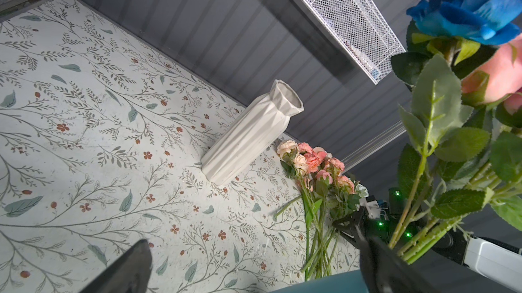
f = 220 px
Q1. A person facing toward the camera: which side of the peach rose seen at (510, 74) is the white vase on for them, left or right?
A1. right

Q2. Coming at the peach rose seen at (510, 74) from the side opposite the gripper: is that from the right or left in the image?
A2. right

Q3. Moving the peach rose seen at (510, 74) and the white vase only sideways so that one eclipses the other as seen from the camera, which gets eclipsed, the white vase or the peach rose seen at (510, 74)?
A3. the white vase

